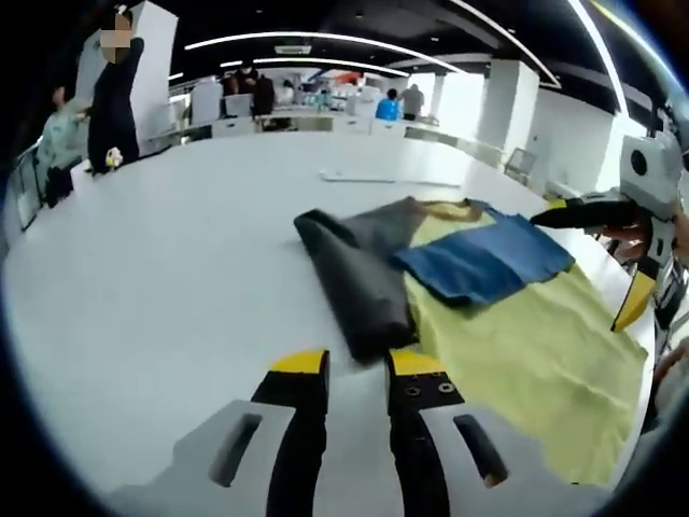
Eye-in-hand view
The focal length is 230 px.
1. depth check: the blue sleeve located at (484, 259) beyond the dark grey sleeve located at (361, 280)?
Yes.
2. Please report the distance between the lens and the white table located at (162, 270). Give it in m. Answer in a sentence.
The distance from the camera to the white table located at (162, 270) is 0.162 m.
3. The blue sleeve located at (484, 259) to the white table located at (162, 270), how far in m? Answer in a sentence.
The distance separating the blue sleeve located at (484, 259) and the white table located at (162, 270) is roughly 0.323 m.
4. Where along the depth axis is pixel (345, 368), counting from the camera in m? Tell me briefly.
Pixel (345, 368) is at a depth of 0.126 m.
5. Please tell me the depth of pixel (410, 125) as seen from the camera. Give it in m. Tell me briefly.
The camera is separated from pixel (410, 125) by 2.182 m.
